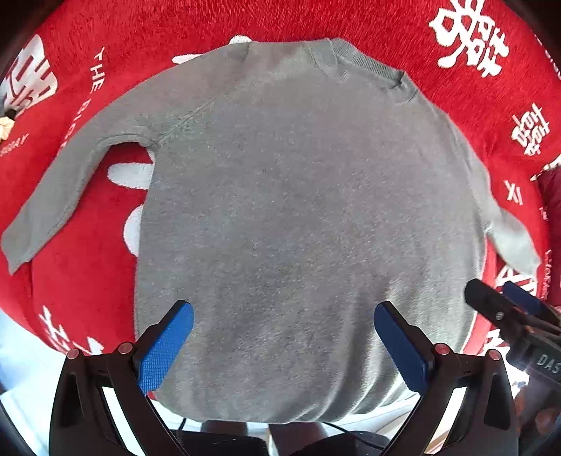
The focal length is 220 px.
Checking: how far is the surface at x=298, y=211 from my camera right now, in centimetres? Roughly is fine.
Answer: 23 centimetres
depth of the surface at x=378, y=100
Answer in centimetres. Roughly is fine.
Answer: 29 centimetres
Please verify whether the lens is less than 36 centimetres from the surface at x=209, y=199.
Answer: yes
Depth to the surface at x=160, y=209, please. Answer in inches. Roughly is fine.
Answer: 8 inches
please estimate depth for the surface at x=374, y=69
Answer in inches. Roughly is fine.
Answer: 12 inches
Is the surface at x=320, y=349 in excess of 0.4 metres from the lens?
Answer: no
